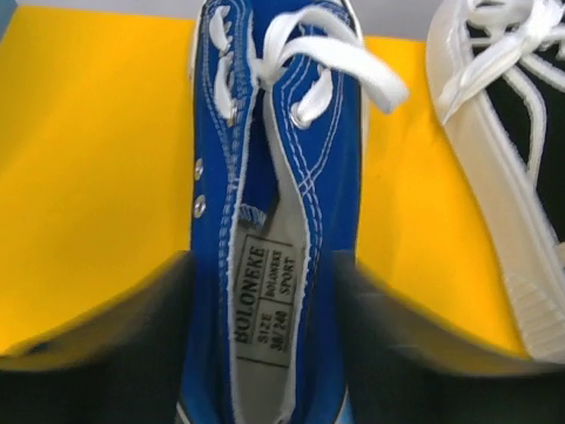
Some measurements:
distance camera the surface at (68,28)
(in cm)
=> Around 25.6 cm.
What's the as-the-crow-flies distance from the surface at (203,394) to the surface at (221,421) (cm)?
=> About 0.8 cm apart.
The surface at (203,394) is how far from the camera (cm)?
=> It's 11.4 cm away.
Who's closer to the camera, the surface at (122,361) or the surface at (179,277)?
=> Looks like the surface at (122,361).
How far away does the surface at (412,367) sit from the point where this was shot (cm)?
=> About 6.1 cm from the camera.
